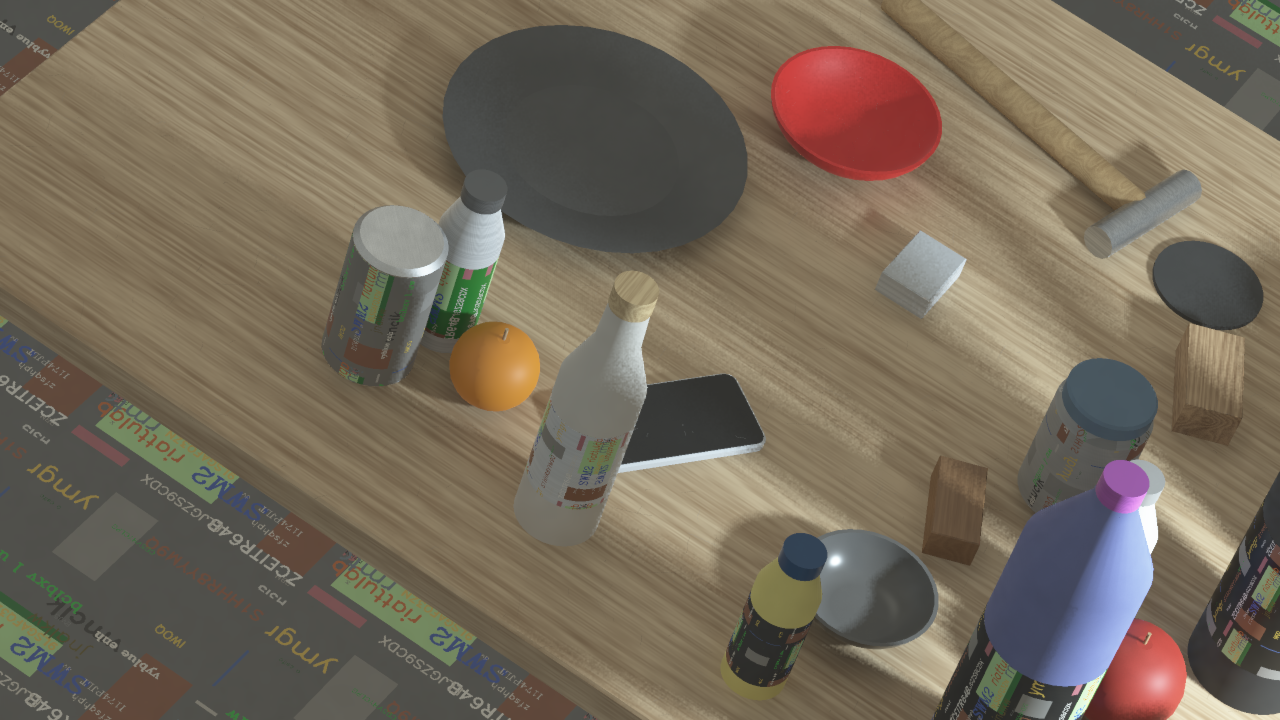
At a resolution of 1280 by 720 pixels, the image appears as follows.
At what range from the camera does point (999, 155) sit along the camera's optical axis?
3.369 metres

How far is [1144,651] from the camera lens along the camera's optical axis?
2970 millimetres

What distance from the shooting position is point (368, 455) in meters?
3.016

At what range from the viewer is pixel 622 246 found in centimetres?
318.3

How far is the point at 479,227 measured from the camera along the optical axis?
3.011 metres

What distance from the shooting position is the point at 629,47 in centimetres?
332.4

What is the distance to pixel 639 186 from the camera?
10.651ft

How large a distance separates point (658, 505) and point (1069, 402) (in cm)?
29.3

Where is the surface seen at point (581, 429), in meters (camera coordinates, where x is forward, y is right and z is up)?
(2.917, -0.039, -0.046)

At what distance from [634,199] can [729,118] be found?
0.370 feet

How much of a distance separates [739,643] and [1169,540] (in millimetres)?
382

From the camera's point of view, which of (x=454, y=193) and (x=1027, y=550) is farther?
(x=454, y=193)

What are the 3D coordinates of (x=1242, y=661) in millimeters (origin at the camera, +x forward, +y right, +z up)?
(3023, 412, -206)

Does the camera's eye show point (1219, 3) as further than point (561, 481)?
Yes

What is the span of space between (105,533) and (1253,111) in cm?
145.5

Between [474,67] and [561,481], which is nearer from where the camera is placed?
[561,481]

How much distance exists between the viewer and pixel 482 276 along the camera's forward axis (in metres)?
3.043
